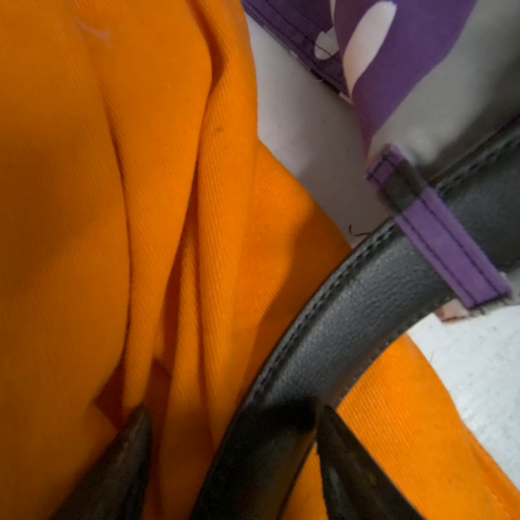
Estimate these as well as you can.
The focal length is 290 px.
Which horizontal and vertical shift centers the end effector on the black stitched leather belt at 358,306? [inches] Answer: right by 1.4; up by 1.5
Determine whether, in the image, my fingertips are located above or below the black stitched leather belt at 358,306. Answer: below
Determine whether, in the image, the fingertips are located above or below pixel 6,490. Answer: above
